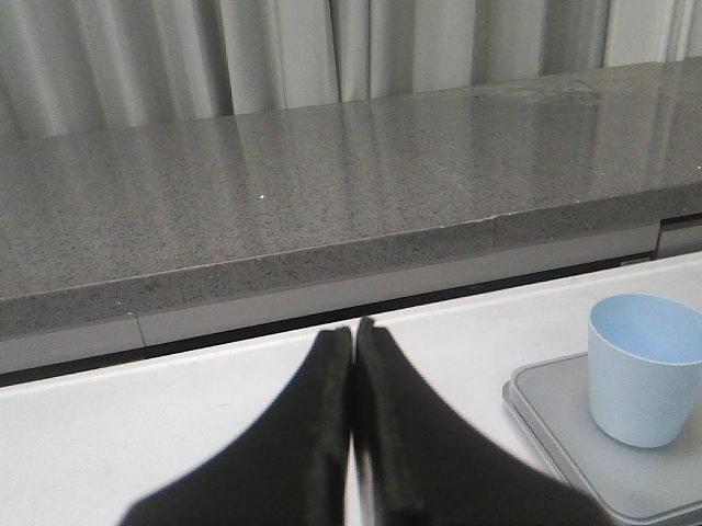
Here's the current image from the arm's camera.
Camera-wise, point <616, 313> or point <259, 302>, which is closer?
Point <616, 313>.
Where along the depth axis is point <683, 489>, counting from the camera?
About 333 mm.
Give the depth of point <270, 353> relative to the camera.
About 542 mm.
